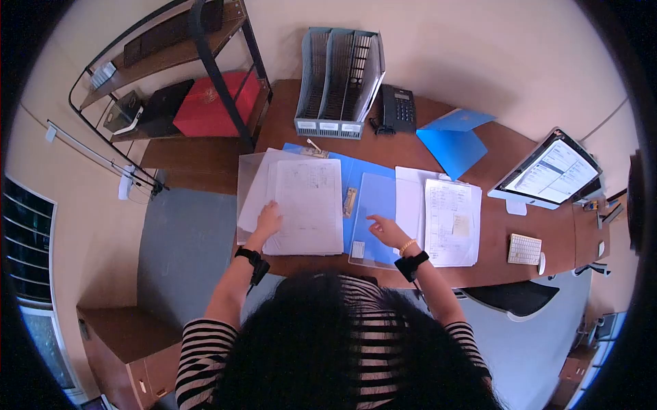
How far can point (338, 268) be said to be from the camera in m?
0.58

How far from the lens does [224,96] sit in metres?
0.50

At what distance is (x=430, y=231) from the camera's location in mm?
616

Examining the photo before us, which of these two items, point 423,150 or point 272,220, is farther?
point 423,150

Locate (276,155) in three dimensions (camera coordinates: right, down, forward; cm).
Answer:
(-15.9, -16.3, 69.0)

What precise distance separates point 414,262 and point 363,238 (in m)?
0.19

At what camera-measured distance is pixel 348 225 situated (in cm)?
63.1

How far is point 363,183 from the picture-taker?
0.67 meters

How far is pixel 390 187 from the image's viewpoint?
666 millimetres

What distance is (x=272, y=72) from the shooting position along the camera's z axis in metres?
0.74

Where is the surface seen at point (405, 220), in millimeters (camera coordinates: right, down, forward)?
(261, 55, 633)

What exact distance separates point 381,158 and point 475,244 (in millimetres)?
467

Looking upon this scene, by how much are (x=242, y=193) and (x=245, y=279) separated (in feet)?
1.09

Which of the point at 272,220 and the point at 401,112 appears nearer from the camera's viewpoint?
the point at 272,220

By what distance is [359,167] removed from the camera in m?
0.68

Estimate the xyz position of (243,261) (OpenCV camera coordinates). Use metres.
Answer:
(-0.174, 0.126, 0.419)

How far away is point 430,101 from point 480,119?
0.814ft

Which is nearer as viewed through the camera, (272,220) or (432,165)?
(272,220)

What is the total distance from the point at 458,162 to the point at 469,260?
1.215 feet

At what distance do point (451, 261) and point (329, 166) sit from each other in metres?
0.52

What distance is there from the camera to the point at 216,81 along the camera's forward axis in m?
0.44
